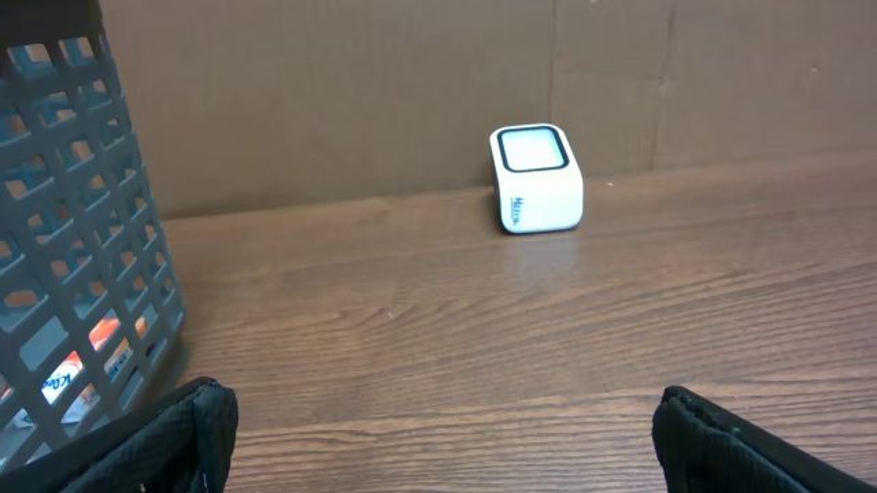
Is the basket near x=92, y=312 right of the gripper or left of it? Left.
how far forward along the approach axis is the basket relative to the finger tips
Roughly is fine. About 129 mm.
